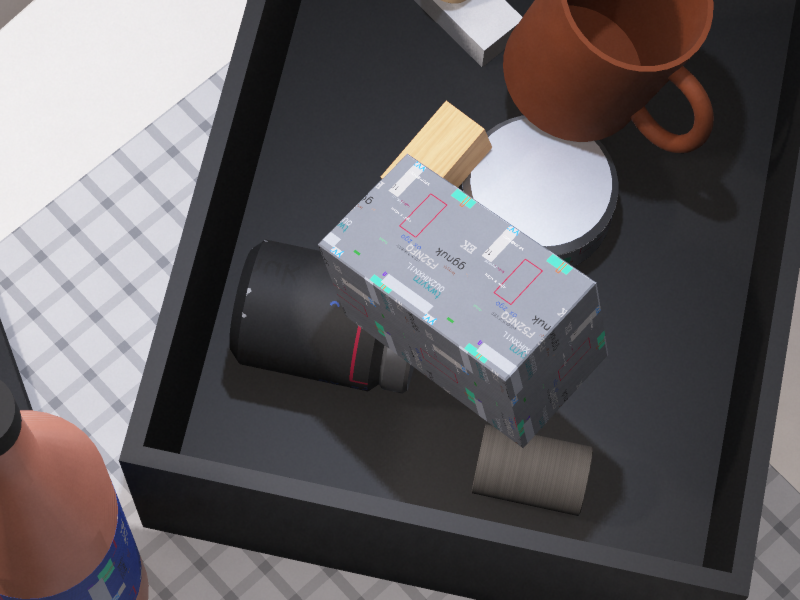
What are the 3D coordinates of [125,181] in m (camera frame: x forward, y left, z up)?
(1.139, 0.154, 0.066)

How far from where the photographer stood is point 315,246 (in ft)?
3.688

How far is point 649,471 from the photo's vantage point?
108.1 cm

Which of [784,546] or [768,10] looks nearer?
[784,546]

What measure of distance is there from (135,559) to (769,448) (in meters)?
0.310

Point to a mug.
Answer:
[602, 85]

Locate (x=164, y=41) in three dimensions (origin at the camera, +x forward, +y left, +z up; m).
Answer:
(1.173, 0.136, 0.149)

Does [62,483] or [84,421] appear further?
[84,421]

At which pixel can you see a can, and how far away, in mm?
(547,187), 1102 mm

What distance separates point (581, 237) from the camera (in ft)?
3.583

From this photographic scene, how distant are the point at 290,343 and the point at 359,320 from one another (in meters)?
0.042

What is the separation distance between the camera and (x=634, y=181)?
3.750ft

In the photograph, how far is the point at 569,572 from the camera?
96.7 centimetres

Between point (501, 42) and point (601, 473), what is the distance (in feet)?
0.842

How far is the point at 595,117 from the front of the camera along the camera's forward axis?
42.37 inches

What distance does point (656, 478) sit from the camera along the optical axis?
1.080 m

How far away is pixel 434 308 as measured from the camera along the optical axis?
94.8 cm

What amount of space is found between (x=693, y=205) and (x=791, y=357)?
0.334 feet

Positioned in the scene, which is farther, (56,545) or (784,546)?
(784,546)
